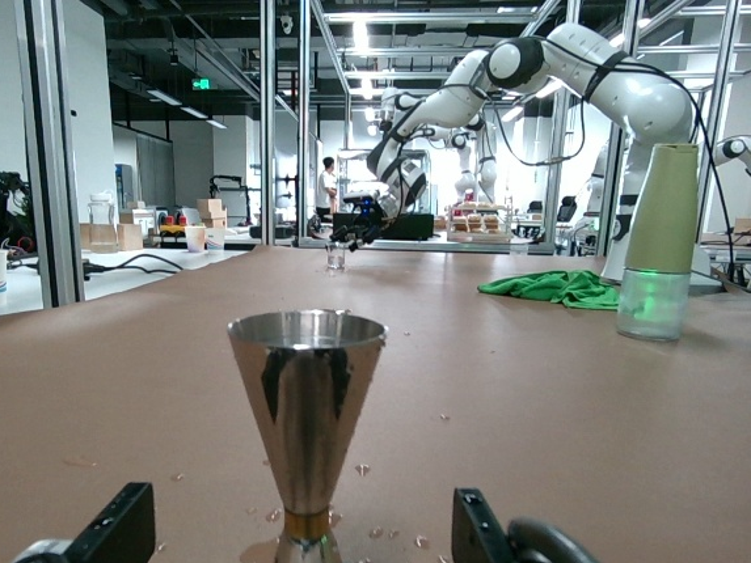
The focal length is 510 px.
Image-frame vertical shift to point the jaws at the metal jigger located at (307, 363): Up.
the metal jigger located at (307, 363) depth estimate: 131 mm.
